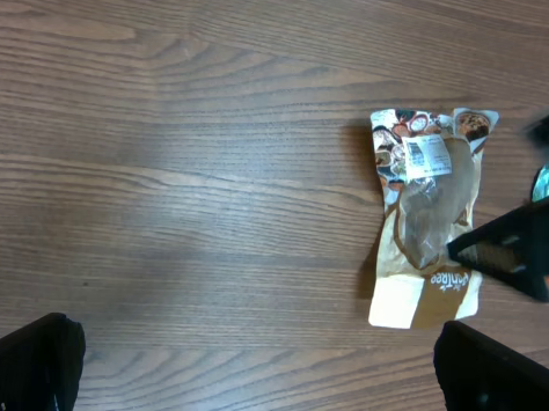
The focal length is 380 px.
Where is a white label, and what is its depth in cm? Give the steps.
Location: (427, 155)
Endpoints: (424, 135), (429, 175)
Size in the image = √((429 - 424)² + (175 - 135)²) = 40 px
Actual size ≈ 4.0 cm
Distance from the camera = focal length · actual size / size in the image = 380 · 4.0 / 40 = 38.0 cm
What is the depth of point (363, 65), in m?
0.388
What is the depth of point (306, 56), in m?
0.372
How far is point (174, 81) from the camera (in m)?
0.340
